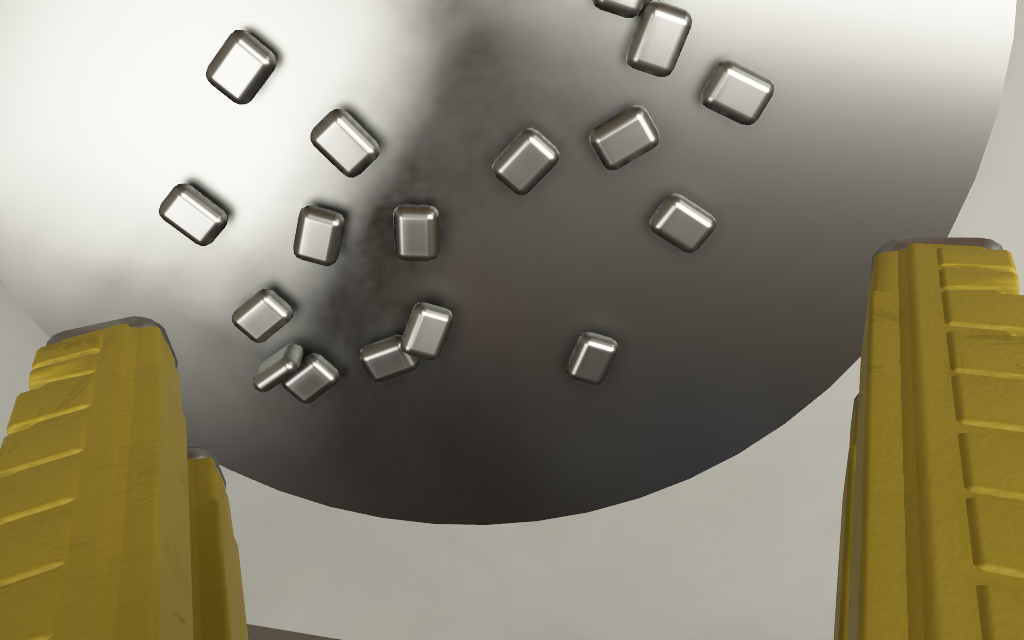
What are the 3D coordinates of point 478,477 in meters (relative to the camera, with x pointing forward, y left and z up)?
(0.415, 0.018, -0.085)

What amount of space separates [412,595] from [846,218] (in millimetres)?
387

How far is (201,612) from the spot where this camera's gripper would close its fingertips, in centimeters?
6.6

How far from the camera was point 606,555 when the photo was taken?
528 mm

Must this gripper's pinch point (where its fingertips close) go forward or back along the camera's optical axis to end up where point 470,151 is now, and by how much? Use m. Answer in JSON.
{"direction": "forward", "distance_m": 0.178}

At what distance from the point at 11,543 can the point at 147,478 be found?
0.016 m

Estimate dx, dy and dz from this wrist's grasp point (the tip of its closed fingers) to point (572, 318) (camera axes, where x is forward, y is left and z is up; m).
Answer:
(0.219, -0.027, 0.012)

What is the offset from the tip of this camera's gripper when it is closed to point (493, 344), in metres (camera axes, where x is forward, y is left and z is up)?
(0.226, 0.010, -0.001)

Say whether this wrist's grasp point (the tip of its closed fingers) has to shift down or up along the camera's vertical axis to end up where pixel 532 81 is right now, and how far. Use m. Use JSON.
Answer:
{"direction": "up", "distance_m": 0.107}

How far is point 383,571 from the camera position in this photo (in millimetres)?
537

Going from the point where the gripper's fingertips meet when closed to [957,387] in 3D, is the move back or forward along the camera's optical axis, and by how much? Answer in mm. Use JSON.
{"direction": "back", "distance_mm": 54}

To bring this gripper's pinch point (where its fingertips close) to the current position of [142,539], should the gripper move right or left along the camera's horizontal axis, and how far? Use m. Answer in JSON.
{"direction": "left", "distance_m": 0.044}

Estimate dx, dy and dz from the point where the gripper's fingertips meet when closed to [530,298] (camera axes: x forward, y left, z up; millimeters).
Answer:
(213, -7, 21)

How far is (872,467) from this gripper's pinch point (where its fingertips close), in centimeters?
7.3

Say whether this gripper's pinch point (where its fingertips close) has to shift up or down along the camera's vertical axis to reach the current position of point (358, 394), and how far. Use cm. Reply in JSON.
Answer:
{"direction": "down", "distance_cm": 2.7}

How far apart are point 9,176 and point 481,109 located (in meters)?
0.205

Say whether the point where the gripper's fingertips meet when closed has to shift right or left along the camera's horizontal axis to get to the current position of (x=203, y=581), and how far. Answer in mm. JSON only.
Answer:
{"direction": "left", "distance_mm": 50}

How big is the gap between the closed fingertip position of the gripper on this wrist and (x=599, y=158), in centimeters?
19.3

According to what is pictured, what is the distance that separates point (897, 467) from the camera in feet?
0.278

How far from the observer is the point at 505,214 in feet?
1.112
